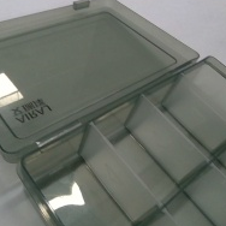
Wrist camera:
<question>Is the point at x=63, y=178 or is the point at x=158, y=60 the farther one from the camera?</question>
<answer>The point at x=158, y=60</answer>
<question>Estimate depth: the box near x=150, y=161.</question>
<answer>20.8 centimeters</answer>
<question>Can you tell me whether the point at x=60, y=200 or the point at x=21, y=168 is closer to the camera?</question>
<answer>The point at x=21, y=168</answer>
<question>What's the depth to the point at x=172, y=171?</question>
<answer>20.0 centimeters</answer>
